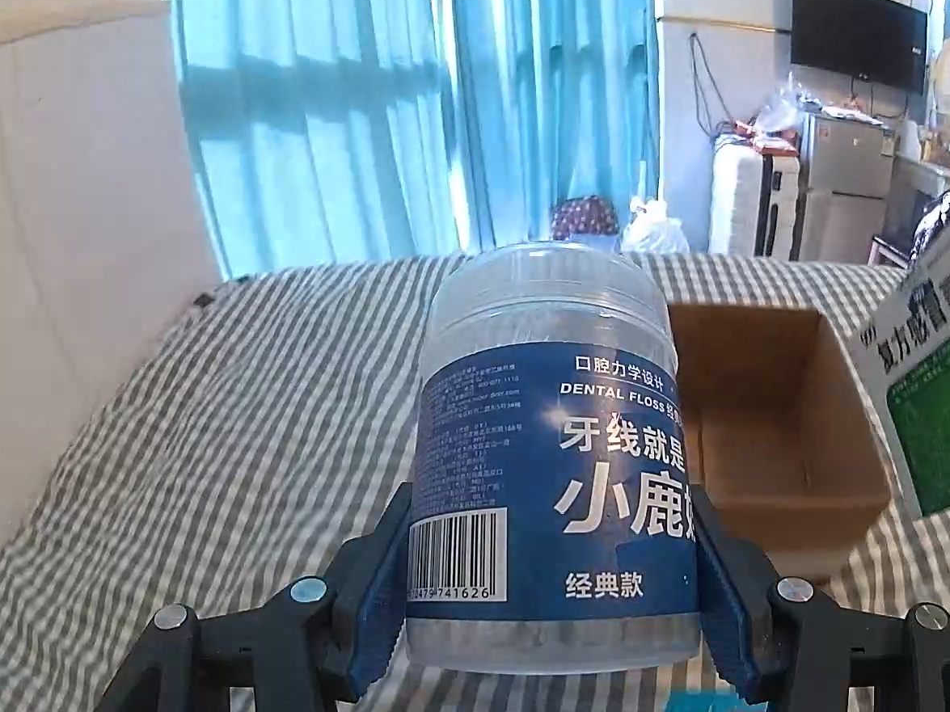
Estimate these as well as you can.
Determine the physical width of the round container. Give it in meters. Answer: Approximately 0.053 meters
How far into the scene is the round container, counting from the camera in meters? Answer: Approximately 0.080 meters
Compare the depth of the cardboard box at (781, 446) and the television at (858, 34); which is closer to the camera? Answer: The cardboard box
